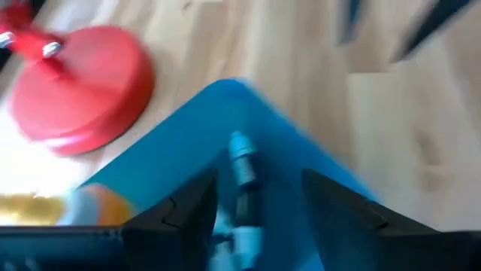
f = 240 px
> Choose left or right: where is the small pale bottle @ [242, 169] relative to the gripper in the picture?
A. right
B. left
B
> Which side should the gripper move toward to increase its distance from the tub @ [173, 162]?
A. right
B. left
A
